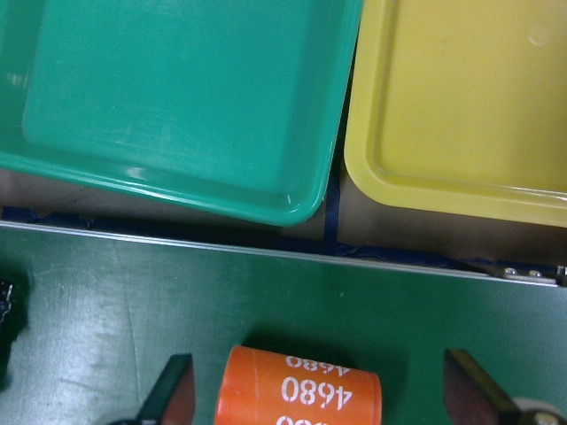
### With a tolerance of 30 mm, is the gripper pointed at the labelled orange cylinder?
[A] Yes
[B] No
B

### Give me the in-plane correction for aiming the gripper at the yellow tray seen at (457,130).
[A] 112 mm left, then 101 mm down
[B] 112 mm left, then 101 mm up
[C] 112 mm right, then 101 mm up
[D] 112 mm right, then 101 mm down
C

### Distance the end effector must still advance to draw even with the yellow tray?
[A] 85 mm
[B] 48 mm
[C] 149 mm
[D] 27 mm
C

